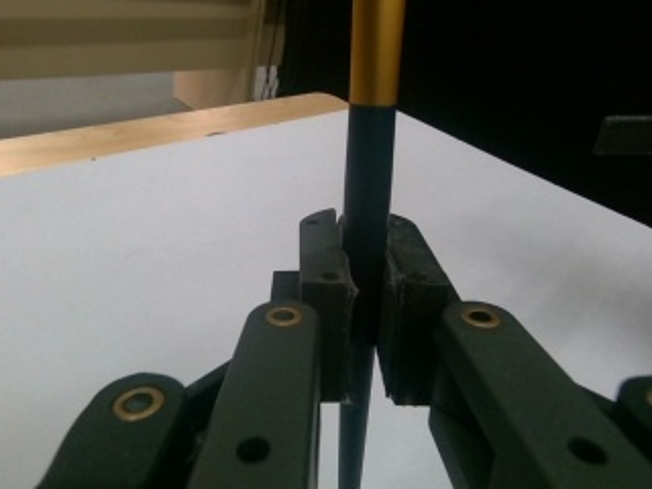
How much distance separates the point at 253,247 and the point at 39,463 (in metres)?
0.171

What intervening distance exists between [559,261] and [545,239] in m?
0.032

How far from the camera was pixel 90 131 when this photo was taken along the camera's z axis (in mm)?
426

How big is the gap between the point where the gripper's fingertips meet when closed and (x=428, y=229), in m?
0.267

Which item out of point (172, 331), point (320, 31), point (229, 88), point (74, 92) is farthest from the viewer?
point (74, 92)

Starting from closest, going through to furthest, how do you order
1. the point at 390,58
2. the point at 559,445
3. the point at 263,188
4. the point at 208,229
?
1. the point at 559,445
2. the point at 390,58
3. the point at 208,229
4. the point at 263,188

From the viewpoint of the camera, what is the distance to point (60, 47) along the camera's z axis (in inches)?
52.31

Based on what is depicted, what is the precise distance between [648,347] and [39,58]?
5.292 feet

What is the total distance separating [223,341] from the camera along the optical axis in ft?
0.762

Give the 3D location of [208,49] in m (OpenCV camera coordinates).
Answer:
(-0.454, -0.752, 1.687)

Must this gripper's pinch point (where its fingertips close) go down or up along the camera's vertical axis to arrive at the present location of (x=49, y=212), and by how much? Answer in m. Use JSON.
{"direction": "up", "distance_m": 0.028}

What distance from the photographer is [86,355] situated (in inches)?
8.17

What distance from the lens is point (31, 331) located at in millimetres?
211

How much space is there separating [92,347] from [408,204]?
27.6 centimetres

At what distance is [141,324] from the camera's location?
0.753ft

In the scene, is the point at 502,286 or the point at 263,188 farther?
the point at 263,188

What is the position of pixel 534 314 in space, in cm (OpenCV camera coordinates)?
(14.3, 4.8, 30.8)

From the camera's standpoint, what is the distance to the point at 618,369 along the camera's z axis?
28.1 cm

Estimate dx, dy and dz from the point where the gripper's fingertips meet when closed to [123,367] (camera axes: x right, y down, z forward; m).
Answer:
(-0.102, 0.051, 0.093)

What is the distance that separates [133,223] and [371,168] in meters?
0.254

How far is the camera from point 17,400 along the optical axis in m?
0.182

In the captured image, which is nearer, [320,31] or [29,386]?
[29,386]

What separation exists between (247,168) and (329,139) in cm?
11.9

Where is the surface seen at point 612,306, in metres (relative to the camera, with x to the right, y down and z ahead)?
(0.212, 0.046, 0.334)

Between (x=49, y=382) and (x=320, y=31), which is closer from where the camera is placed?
(x=49, y=382)

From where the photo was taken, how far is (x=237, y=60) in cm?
180.3

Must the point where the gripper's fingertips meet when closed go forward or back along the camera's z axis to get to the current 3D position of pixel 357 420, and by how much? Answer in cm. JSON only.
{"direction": "back", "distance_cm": 2.2}
